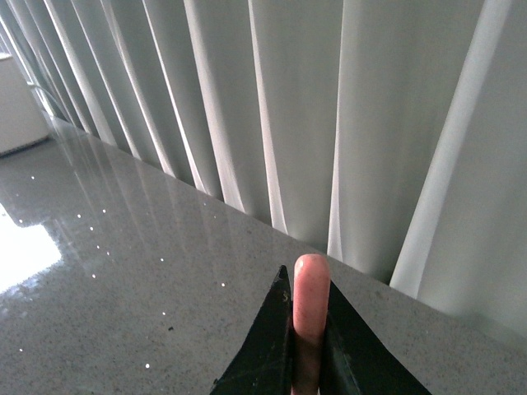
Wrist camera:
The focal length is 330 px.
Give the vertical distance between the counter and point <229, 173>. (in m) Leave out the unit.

0.103

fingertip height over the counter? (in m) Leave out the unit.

0.362

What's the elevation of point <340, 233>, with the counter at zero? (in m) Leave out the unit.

0.070

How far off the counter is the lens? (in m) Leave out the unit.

0.438

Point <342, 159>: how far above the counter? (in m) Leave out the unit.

0.219

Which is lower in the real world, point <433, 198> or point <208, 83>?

point <433, 198>

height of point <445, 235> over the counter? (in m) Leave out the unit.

0.146

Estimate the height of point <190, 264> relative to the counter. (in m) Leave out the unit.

0.000

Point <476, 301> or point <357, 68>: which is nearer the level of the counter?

point <476, 301>

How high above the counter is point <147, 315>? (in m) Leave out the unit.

0.000

